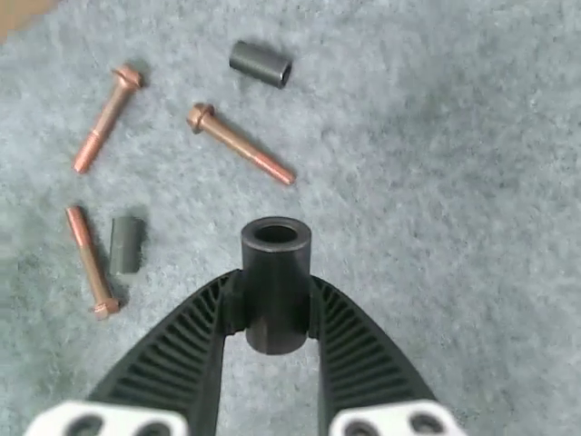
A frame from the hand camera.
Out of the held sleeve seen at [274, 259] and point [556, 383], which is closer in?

held sleeve seen at [274, 259]

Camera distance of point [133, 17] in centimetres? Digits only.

26.5

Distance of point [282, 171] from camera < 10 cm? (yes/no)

no

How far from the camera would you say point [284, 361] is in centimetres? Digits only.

25.7

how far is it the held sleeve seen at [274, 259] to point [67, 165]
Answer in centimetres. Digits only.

22.2

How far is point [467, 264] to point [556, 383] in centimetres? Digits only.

8.5

